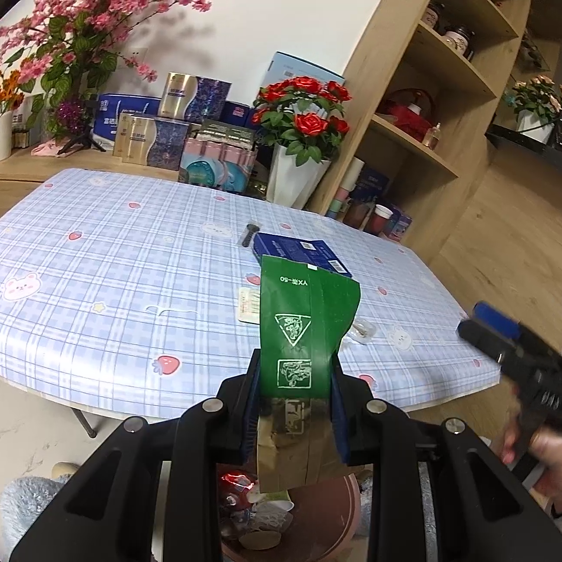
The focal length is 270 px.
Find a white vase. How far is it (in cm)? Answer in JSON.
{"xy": [299, 173], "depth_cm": 70.8}
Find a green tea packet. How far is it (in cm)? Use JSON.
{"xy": [305, 329], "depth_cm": 11.2}
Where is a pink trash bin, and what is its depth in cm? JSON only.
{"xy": [325, 510], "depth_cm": 37.6}
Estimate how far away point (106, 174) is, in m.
0.525
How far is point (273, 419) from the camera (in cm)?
10.0
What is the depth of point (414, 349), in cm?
44.4
